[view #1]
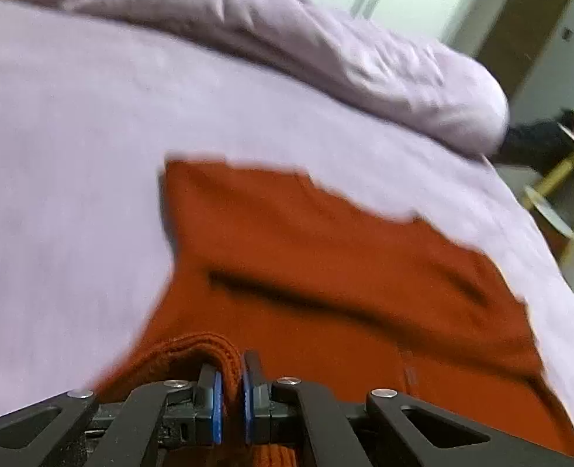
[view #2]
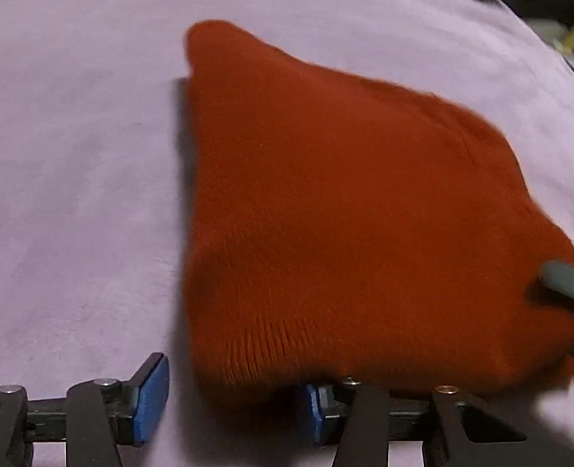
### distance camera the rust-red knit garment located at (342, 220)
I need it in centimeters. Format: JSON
{"result_cm": 16.2}

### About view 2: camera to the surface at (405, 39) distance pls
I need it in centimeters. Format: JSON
{"result_cm": 45.4}

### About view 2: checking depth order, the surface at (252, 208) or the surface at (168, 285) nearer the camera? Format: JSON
{"result": "surface at (252, 208)"}

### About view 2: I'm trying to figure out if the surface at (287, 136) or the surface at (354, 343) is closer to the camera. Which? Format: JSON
{"result": "surface at (354, 343)"}

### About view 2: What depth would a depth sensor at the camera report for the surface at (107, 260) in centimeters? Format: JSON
{"result_cm": 18.8}

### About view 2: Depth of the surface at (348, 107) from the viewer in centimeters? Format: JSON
{"result_cm": 21.5}

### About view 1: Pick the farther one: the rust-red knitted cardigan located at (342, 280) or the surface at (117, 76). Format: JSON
{"result": "surface at (117, 76)"}

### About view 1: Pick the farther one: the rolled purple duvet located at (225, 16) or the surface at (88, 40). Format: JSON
{"result": "rolled purple duvet located at (225, 16)"}

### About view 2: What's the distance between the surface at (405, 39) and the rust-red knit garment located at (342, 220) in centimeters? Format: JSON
{"result_cm": 38.2}

